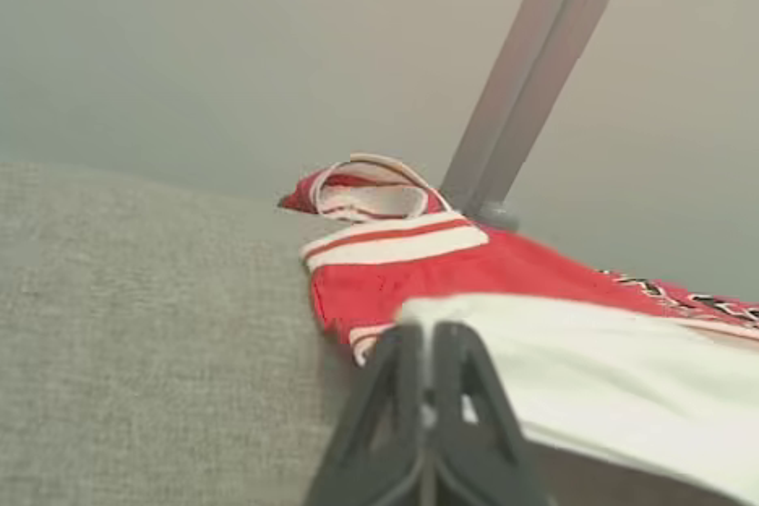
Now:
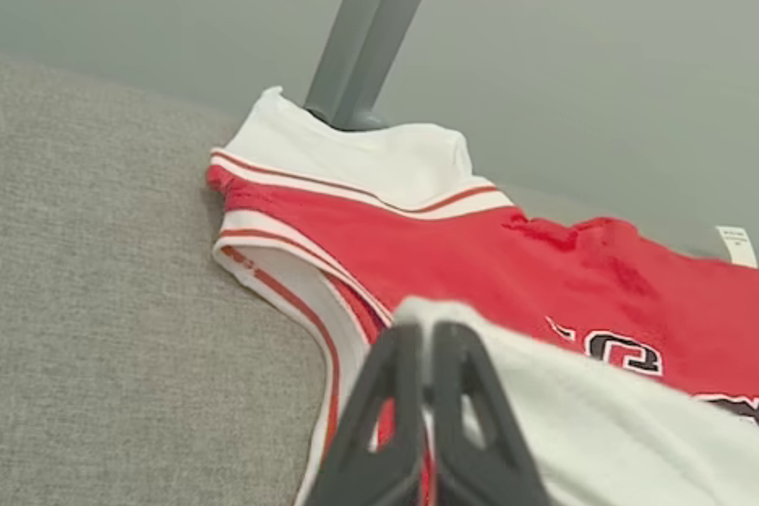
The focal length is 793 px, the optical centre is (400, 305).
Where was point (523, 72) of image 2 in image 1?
[666, 155]
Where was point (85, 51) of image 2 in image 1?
[204, 152]
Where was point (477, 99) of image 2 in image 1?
[616, 186]
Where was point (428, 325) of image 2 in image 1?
on the gripper
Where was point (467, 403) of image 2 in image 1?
on the gripper
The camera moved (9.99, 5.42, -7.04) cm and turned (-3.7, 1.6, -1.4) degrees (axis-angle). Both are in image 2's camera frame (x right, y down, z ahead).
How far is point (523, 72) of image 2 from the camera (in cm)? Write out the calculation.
Match in image 1: (666, 155)
Lens distortion: small
Corrected for the turn = (666, 155) rotated by (3.7, -1.6, 1.4) degrees = (649, 109)
Disparity in x = 649 - 523 = 126 px
Pixels from centre = 649 - 400 = 249 px
Depth = (focal length * move right - pixels from centre * move ahead) / disparity = (793 * 9.99 - 249 * (-7.04)) / 126 = (7922.07 - (-1752.96)) / 126 = 9675.03 / 126 = 76.8 cm
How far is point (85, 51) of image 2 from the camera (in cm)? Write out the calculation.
Match in image 1: (204, 152)
Lens distortion: small
Corrected for the turn = (204, 152) rotated by (3.7, -1.6, 1.4) degrees = (182, 92)
Disparity in x = 182 - 85 = 97 px
Pixels from centre = 182 - 400 = -218 px
Depth = (focal length * move right - pixels from centre * move ahead) / disparity = (793 * 9.99 - (-218) * (-7.04)) / 97 = (7922.07 - 1534.72) / 97 = 6387.35 / 97 = 65.8 cm
